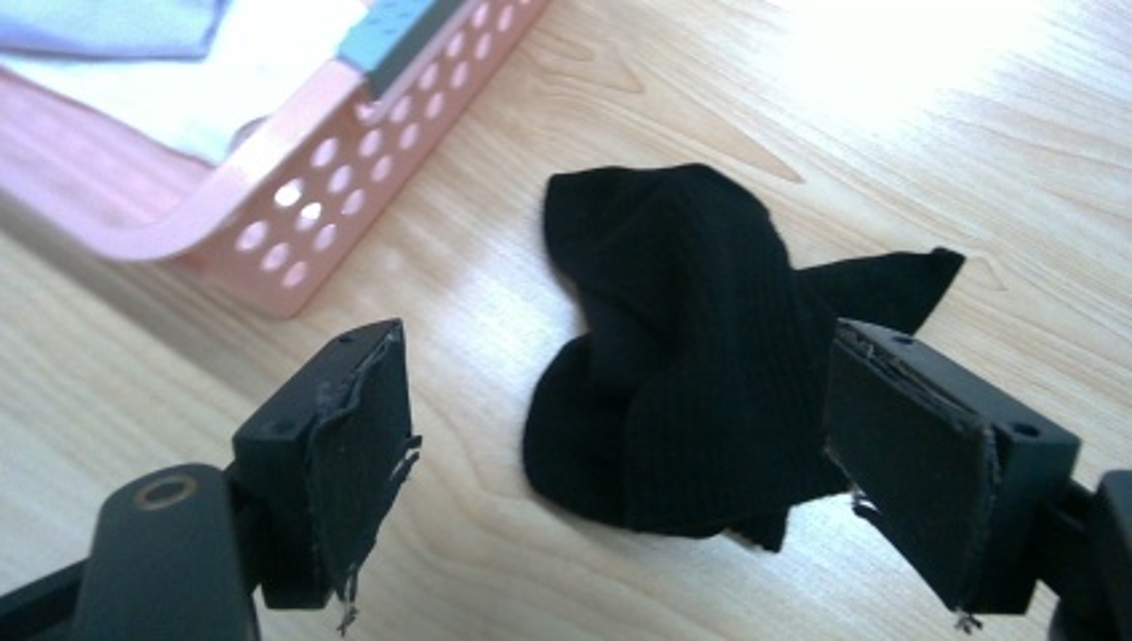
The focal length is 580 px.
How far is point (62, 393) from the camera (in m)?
0.19
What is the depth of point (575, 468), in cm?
19.0
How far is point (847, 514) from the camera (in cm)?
19.2
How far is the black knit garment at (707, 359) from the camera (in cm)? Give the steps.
Actual span ≈ 11.4 cm
Edges: (649, 530), (762, 204)
Span in pixels = √((762 − 649)² + (530 − 204)²) = 345 px
Depth = focal length × actual span ÷ span in pixels = 580 × 11.4 ÷ 345 = 19.2 cm
